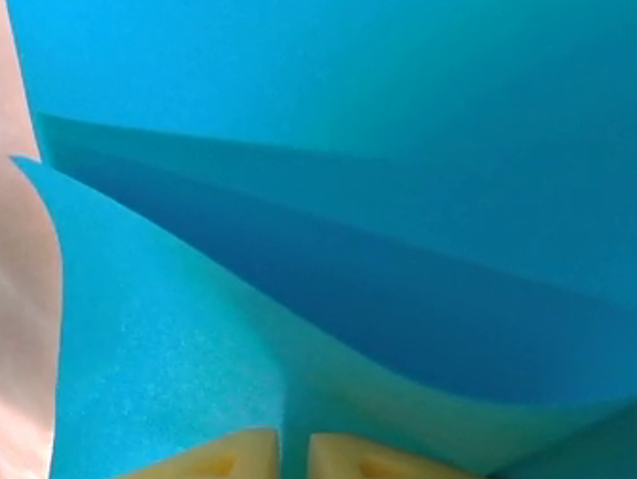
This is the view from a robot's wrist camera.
Depth comparison of the surface at (x=261, y=422) and the surface at (x=459, y=268): the farther is the surface at (x=261, y=422).
In this photo, of the surface at (x=447, y=35) and the surface at (x=253, y=270), the one closer to the camera is the surface at (x=447, y=35).
The distance between the lens and the surface at (x=442, y=303) is 74 millimeters.
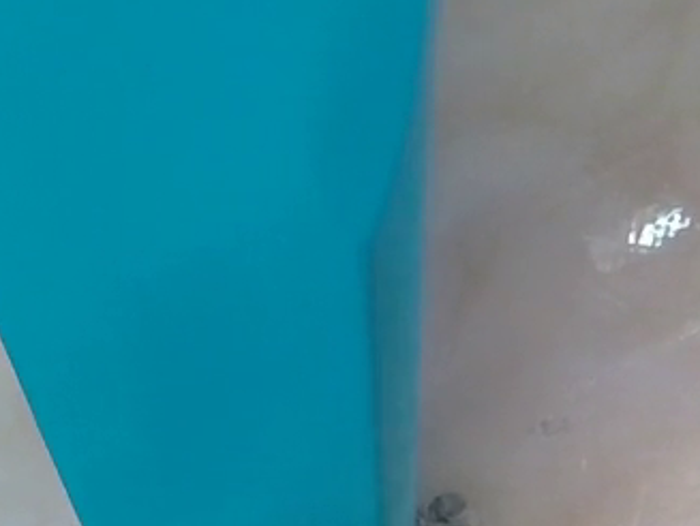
The distance between the lens and the surface at (x=73, y=231) is 110 millimeters.
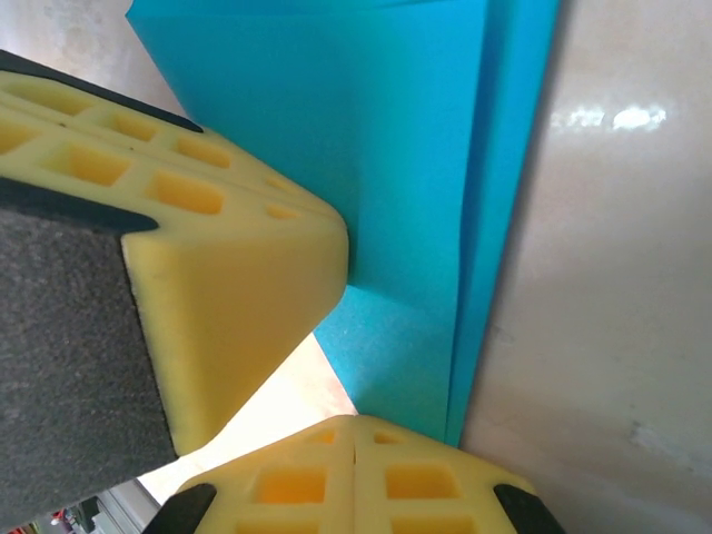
The distance between the lens and the surface at (x=299, y=428) is 108 millimeters.
